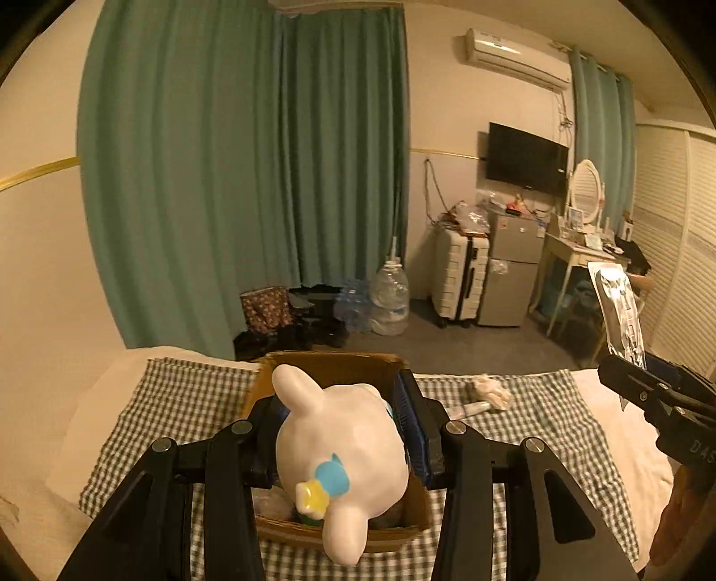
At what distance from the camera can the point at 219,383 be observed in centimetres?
51.7

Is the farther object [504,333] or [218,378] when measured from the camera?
[504,333]

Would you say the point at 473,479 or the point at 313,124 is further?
the point at 313,124

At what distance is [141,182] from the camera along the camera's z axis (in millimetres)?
620

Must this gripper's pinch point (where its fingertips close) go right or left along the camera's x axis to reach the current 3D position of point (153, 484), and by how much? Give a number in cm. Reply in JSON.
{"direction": "left", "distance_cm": 5.3}

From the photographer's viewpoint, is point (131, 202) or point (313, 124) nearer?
point (131, 202)

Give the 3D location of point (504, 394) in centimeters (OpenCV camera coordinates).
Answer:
(31.3, 18.0, 46.7)

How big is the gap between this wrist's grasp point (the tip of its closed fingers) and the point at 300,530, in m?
0.223

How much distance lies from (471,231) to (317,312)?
1.062 metres

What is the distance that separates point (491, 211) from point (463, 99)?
82.0 centimetres

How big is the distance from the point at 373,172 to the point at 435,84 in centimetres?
79.4

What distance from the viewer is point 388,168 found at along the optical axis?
5.236 feet

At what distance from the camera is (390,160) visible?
1.564 meters

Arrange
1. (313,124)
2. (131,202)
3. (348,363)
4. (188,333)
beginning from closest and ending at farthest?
(348,363) < (131,202) < (188,333) < (313,124)

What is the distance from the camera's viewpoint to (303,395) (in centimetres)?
7.9

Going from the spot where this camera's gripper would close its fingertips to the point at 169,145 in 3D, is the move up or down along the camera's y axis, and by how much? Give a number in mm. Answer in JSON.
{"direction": "up", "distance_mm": 610}

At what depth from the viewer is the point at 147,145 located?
1.978 ft

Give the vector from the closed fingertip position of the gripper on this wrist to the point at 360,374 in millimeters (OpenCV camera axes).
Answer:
(21, 81, 312)

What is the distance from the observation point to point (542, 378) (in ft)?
1.716

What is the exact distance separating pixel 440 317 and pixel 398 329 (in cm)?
30.7

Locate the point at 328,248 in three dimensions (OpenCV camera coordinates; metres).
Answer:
(-0.137, -0.391, 1.869)

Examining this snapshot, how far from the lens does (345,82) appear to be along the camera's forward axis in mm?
1281

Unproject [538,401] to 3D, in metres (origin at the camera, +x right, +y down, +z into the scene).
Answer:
(0.411, 0.208, 0.464)

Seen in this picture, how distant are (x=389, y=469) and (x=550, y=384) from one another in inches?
25.75

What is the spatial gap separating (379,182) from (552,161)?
1.226 m

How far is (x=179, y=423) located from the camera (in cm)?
42.4

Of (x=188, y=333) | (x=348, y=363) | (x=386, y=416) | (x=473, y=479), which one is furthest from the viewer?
(x=188, y=333)
